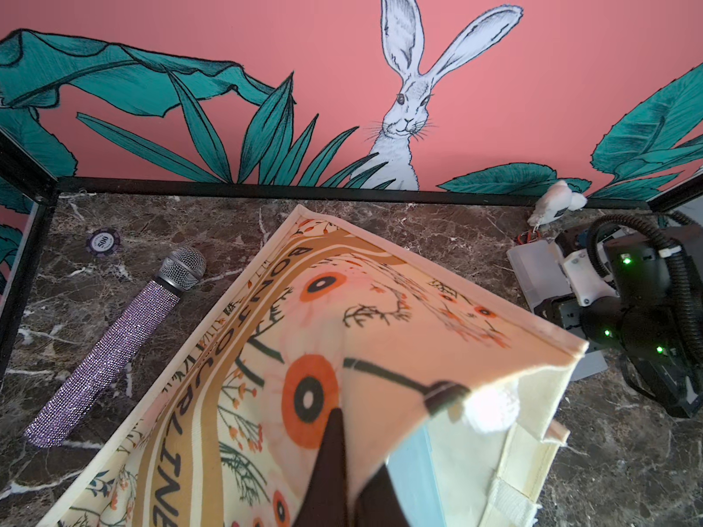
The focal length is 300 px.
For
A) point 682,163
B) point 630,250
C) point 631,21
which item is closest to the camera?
point 630,250

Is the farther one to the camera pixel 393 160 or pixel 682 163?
pixel 682 163

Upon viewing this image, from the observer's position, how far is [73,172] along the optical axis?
44.6 cm

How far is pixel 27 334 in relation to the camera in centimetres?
36.0

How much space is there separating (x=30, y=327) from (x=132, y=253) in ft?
0.44

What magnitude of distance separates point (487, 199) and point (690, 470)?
1.632ft

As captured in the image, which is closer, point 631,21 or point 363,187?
point 631,21

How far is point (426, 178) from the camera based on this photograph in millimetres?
546

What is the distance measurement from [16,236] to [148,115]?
277 millimetres

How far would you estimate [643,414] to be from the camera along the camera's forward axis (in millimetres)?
479

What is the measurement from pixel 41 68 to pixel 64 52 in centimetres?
3.9

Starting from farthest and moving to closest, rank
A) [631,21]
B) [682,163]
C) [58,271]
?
[682,163]
[58,271]
[631,21]

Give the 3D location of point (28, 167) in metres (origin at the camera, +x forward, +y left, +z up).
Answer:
(0.411, 0.460, 0.129)

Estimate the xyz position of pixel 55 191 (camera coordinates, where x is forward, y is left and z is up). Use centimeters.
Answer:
(44.2, 45.1, 10.3)

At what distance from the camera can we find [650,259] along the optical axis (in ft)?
0.91

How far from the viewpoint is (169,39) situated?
29.7cm

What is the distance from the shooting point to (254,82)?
0.35 m

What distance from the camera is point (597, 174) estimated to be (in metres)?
0.58

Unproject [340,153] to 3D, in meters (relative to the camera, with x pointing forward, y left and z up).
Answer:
(0.465, 0.017, 0.165)

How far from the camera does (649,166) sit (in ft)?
1.89

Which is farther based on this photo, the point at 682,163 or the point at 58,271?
the point at 682,163

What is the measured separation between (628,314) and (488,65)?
12.11 inches

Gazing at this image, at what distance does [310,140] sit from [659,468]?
0.70 meters
